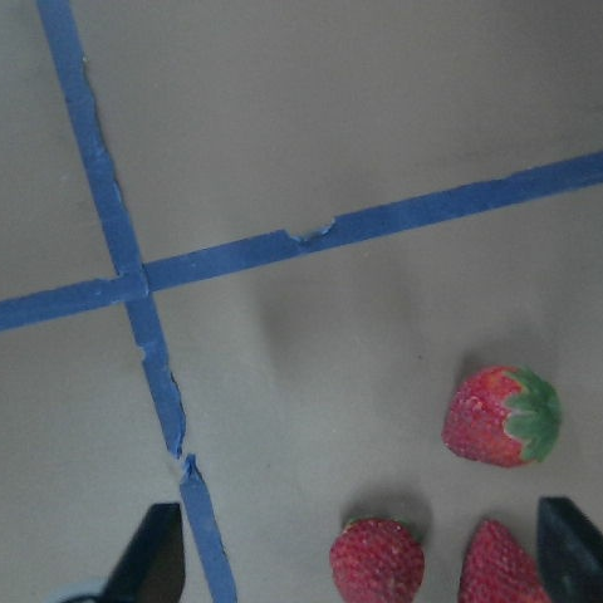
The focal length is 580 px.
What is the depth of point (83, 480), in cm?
20.7
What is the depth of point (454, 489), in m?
0.21
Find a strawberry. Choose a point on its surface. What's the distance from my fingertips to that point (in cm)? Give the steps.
Where the fingertips would meet: pixel (356, 513), depth ≈ 16.0 cm
Strawberry: pixel (504, 415), depth ≈ 17.0 cm
Forward = object depth - fingertip depth = 17.0 - 16.0 = 1.0 cm
Right of the fingertips ≈ 4.4 cm
Down from the fingertips ≈ -2.5 cm
Straight-line distance = sqrt(forward^2 + right^2 + down^2) = sqrt(1.0^2 + 4.4^2 + (-2.5)^2) = 5.2 cm
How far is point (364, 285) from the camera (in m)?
0.19
